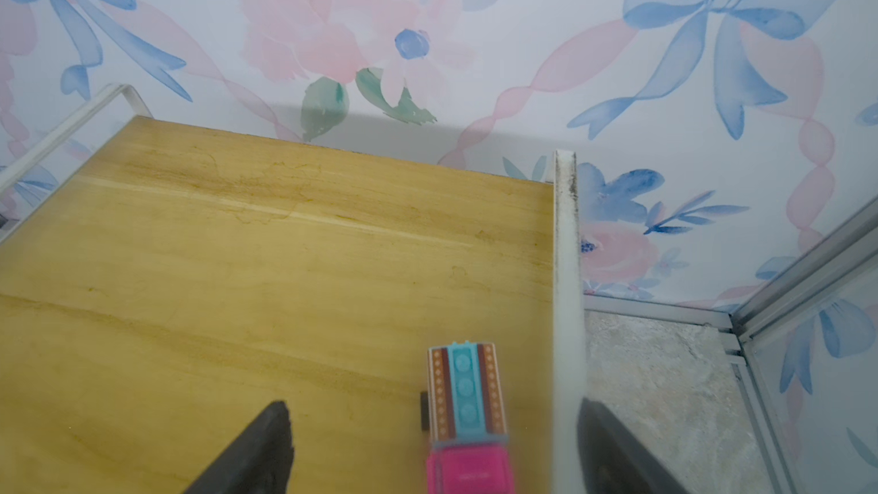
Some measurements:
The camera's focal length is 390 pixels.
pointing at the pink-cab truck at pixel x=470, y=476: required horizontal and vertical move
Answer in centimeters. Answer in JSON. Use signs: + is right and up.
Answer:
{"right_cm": 1.2, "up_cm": -3.6}
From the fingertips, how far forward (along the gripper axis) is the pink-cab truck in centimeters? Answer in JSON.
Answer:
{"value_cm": 0.8}
